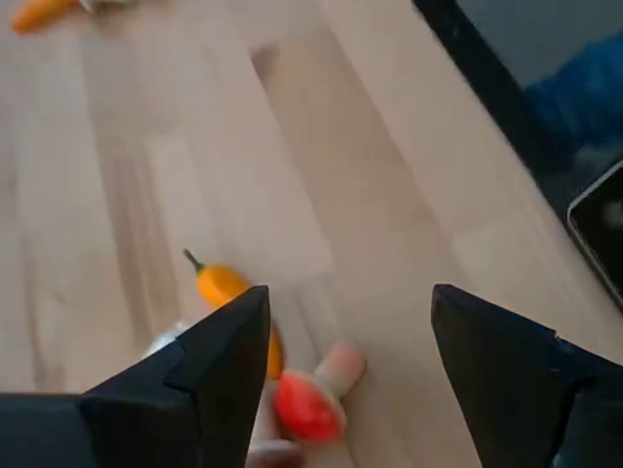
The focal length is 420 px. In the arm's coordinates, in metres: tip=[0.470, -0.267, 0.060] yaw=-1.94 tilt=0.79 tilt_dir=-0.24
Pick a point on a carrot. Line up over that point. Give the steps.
Carrot: pixel (26, 18)
Where the gripper would land: (357, 350)
Gap right in the picture: about -0.196 m
Gap up in the picture: about 0.204 m
Picture right, in the arm's axes = (cos(yaw), sin(yaw)) = (cos(-1.94), sin(-1.94)) = (-0.361, -0.933)
Picture up, in the arm's axes = (-sin(yaw), cos(yaw)) = (0.933, -0.361)
Move = gap right * picture right + gap up * picture up = -0.196 * (-0.361, -0.933) + 0.204 * (0.933, -0.361) = (0.261, 0.109) m
New position = tip + move = (0.470, -0.267) + (0.261, 0.109) = (0.731, -0.158) m
Length of the move = sqrt(0.261^2 + 0.109^2) = 0.283 m
Lined up to begin with (within 0.02 m)? 0.283 >= 0.02, so no
